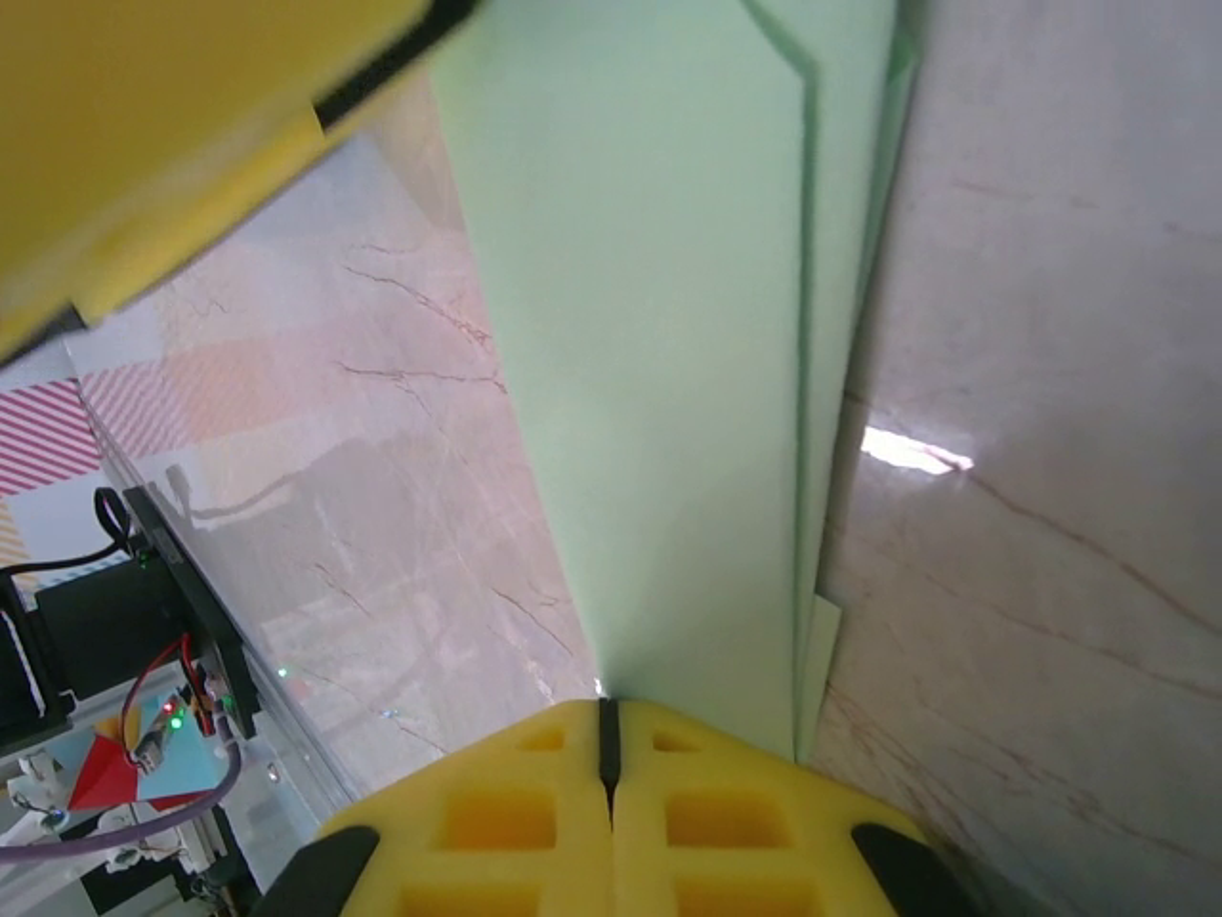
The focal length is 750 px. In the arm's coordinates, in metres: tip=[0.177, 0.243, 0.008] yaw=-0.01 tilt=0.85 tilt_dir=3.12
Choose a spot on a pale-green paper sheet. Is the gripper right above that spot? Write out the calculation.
Pale-green paper sheet: at (673, 167)
Going straight down, the gripper lands at: (632, 731)
Gap right in the picture ≈ 0.007 m
Gap up in the picture ≈ 0.067 m
Picture right, in the arm's axes = (cos(yaw), sin(yaw)) = (cos(-0.01), sin(-0.01)) = (1.000, -0.010)
Picture up, in the arm's axes = (-sin(yaw), cos(yaw)) = (0.010, 1.000)
Move = gap right × picture right + gap up × picture up = 0.007 × (1.000, -0.010) + 0.067 × (0.010, 1.000) = (0.008, 0.067) m
Goal = tip + move = (0.177, 0.243) + (0.008, 0.067) = (0.185, 0.310) m
Distance to move = √(0.008² + 0.067²) = 0.067 m
Lined up (within 0.02 m)? 0.067 ≥ 0.02, so no
